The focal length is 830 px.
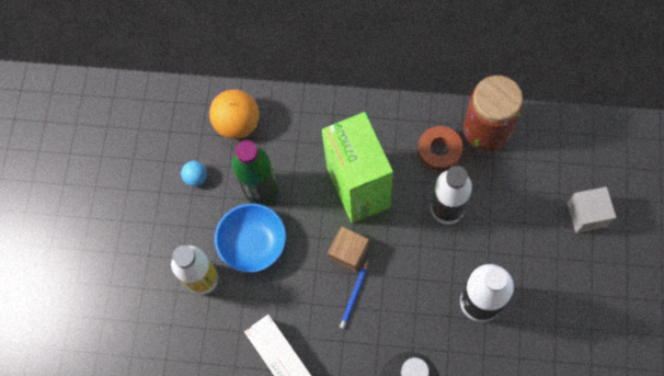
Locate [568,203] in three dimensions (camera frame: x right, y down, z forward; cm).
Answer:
(36.8, 2.4, 129.3)

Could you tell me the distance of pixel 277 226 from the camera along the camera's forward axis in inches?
50.64

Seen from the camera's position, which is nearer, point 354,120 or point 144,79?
point 354,120

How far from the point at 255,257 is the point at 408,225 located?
9.54 inches

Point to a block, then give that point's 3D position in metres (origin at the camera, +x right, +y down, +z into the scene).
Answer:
(347, 249), at (0.024, 0.092, 1.250)

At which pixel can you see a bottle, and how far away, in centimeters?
(487, 293), 112.5 centimeters

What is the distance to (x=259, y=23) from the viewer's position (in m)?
2.469

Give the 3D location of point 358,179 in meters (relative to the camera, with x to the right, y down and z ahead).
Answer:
(0.037, -0.012, 1.154)

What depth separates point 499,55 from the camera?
2402mm

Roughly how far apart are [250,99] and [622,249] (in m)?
0.623

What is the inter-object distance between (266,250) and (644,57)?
60.93 inches

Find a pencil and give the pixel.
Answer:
(354, 296)

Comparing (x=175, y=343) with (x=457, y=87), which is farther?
(x=457, y=87)

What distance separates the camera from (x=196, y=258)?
1.172m

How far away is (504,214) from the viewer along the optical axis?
1297 millimetres

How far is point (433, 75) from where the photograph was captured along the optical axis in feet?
7.842

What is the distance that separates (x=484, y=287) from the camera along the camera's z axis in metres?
1.123

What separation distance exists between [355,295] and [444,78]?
125.7cm

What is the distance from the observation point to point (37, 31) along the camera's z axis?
249.2 cm
